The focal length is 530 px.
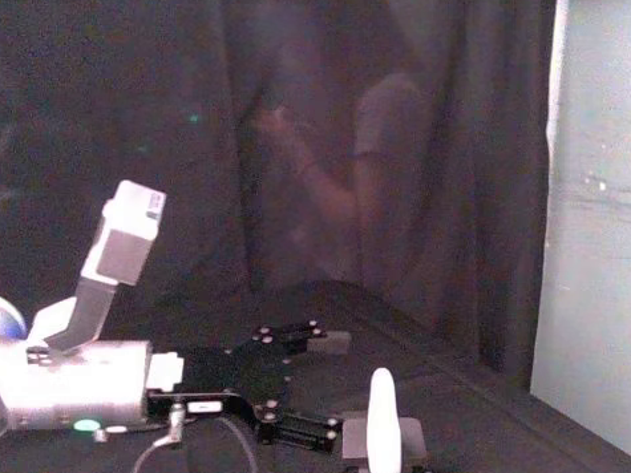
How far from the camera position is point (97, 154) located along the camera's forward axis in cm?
72.8

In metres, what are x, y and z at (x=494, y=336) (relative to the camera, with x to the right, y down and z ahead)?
(0.316, 0.177, 0.901)

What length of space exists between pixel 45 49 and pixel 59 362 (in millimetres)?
491

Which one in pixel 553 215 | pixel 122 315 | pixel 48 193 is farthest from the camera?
pixel 553 215

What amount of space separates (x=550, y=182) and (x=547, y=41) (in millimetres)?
222

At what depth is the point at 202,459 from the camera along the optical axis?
18.48 inches

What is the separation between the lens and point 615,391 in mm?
781

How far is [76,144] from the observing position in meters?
0.717

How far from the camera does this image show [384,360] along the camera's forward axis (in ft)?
2.074

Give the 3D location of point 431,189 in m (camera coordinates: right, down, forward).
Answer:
(0.192, -0.078, 0.860)

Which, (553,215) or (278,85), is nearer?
(278,85)

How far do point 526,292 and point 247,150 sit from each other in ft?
1.676

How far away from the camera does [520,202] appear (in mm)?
832

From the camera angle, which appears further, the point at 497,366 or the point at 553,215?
the point at 497,366

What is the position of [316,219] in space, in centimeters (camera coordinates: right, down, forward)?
(0.3, -2.7, 86.1)

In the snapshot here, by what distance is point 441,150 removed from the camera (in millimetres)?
839

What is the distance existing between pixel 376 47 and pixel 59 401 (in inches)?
25.45

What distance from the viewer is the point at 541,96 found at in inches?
31.36

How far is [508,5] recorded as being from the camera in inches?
30.42

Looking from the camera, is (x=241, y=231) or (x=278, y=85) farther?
(x=241, y=231)

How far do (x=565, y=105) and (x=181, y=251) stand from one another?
0.640m

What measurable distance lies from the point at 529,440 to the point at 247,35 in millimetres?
615

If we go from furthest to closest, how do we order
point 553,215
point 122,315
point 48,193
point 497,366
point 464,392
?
point 497,366
point 553,215
point 122,315
point 48,193
point 464,392
